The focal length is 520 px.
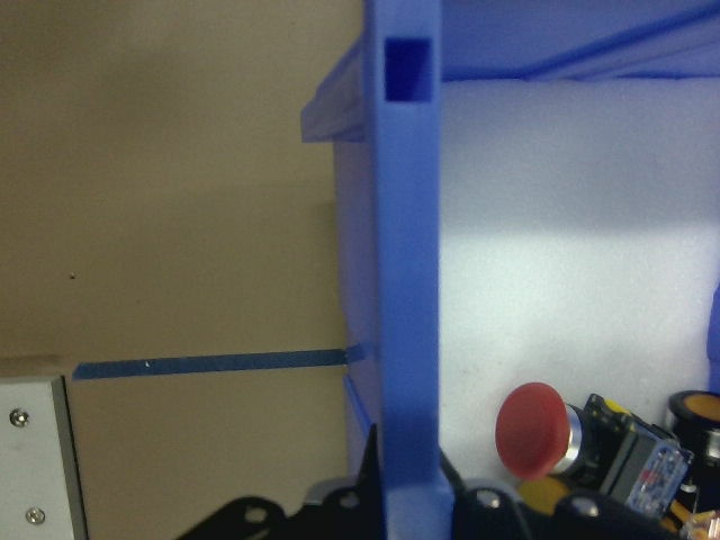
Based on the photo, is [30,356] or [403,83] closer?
[403,83]

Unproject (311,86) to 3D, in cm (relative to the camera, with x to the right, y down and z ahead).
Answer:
(-3.0, -10.3, 29.1)

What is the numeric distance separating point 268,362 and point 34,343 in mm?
133

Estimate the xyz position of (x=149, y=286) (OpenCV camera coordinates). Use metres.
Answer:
(-0.123, 0.010, 0.298)

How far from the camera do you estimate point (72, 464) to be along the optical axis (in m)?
0.31

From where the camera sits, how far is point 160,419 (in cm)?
30.8

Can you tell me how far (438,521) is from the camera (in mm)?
114

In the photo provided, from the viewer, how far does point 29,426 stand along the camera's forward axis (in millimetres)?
299

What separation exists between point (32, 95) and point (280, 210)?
0.475 ft

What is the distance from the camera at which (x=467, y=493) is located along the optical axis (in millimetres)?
116

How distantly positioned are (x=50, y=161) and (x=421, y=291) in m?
0.26

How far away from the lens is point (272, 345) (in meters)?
0.31

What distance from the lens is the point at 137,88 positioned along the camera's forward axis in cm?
28.2

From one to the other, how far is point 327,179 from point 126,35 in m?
0.13

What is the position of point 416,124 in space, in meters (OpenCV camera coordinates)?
(0.010, -0.026, 0.095)

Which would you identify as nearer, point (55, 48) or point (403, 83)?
point (403, 83)

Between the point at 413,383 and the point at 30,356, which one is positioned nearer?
the point at 413,383

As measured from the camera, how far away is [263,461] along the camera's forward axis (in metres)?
0.32

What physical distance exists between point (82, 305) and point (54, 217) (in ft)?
0.17

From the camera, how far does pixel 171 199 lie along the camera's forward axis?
293mm

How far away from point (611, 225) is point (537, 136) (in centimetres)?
6.6
